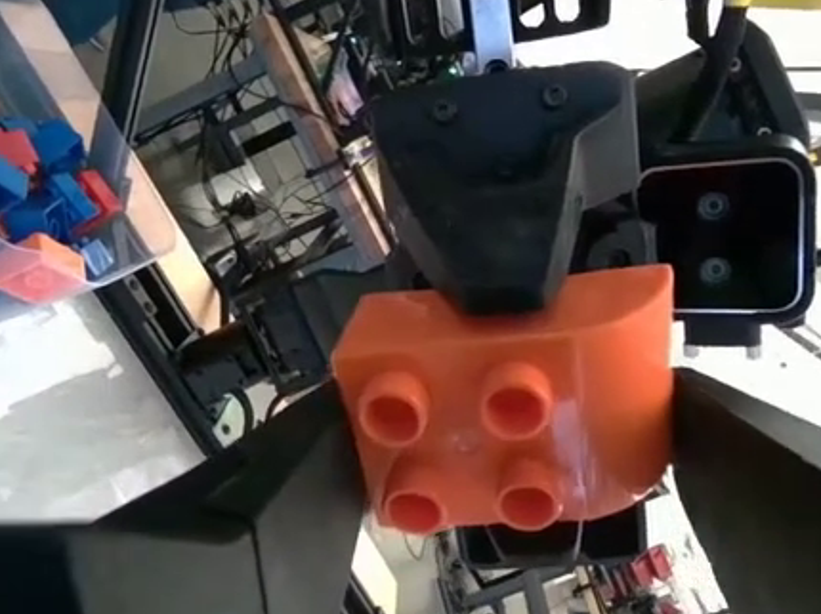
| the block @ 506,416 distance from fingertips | 2 cm |
